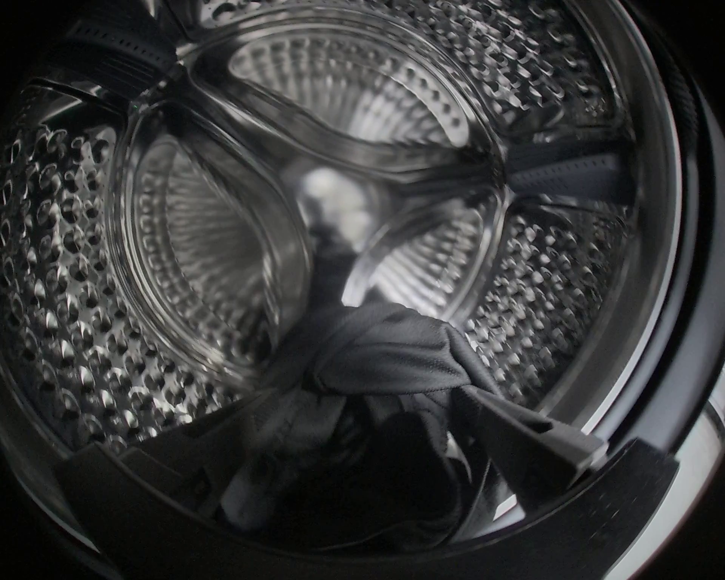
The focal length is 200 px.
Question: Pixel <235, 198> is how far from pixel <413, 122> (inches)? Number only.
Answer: 7.7

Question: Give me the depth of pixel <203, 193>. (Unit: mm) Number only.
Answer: 139

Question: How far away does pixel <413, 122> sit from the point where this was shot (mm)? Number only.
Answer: 166

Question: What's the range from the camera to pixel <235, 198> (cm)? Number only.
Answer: 14.4

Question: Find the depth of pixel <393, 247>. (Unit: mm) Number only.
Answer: 198

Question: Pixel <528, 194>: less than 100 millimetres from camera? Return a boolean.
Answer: false

